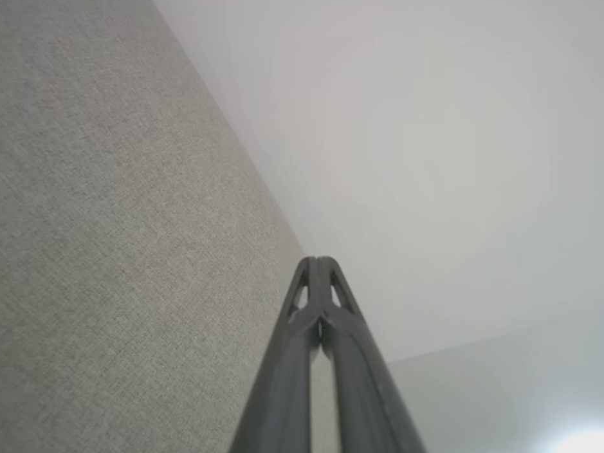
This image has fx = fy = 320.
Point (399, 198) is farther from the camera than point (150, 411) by 449 millimetres.
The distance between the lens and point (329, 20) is 495 millimetres.
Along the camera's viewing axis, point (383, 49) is 501 millimetres out.
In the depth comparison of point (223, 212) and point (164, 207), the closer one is point (164, 207).
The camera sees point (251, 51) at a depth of 536 millimetres.
